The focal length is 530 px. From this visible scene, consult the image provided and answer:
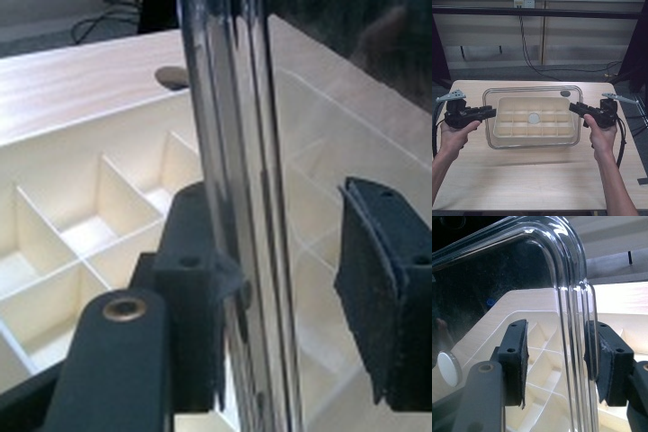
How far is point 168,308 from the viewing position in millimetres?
74

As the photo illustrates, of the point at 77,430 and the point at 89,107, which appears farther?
the point at 89,107

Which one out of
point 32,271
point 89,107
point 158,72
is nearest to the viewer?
point 32,271

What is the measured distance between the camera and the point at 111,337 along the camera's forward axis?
0.066 meters

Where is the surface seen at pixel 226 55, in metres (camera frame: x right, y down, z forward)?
(0.002, -0.023, 0.074)

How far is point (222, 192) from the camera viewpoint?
83 millimetres

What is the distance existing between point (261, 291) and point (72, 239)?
0.276 m

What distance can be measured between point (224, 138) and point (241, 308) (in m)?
0.027

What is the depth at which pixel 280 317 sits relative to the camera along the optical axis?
88 millimetres

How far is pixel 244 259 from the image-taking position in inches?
3.30

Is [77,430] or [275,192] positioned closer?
[77,430]

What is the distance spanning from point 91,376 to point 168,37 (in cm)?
55.8

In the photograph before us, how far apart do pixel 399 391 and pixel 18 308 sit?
215 mm

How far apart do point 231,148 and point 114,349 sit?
1.31 inches

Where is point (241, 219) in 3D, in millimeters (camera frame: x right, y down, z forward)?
(4, 1, 82)

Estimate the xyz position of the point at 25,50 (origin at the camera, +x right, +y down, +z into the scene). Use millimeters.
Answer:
(-600, -526, 1680)

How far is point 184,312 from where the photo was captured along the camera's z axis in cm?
7.8

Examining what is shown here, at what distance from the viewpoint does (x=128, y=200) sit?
32.5 centimetres

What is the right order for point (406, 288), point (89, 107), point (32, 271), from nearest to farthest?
1. point (406, 288)
2. point (32, 271)
3. point (89, 107)

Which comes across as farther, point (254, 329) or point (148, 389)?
point (254, 329)

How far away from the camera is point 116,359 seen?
0.205ft

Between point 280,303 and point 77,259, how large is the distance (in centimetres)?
20.2

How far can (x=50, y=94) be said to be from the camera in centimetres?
44.6
